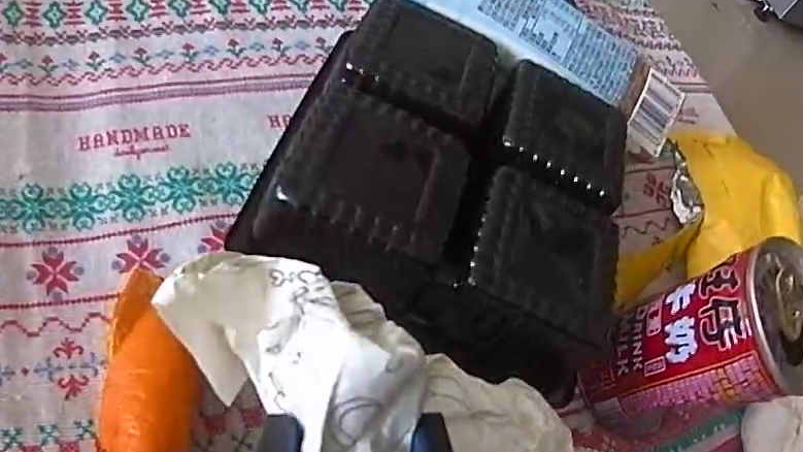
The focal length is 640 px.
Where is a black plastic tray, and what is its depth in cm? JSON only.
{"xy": [439, 181], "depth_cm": 16.6}
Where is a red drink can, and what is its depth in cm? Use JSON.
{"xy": [718, 340], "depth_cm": 15.2}
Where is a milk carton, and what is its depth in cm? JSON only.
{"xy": [532, 27], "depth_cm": 20.6}
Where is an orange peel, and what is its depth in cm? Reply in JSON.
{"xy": [148, 421], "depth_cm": 14.3}
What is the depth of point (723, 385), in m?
0.153
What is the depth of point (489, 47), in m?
0.199
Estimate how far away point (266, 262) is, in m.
0.136
